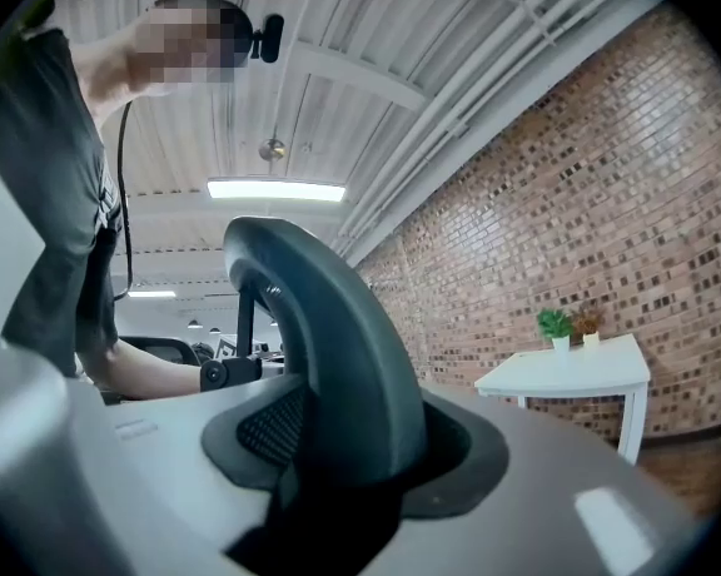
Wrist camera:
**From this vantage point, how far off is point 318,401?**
7.5 cm

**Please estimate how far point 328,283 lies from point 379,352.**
3.0 cm

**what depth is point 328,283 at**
6.8 cm

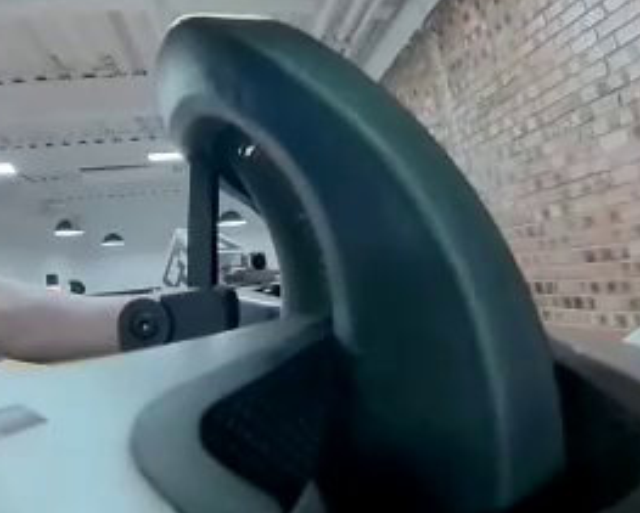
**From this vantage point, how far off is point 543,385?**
6.5 cm

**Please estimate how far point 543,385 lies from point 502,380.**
1.0 cm

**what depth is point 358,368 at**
8.8 cm

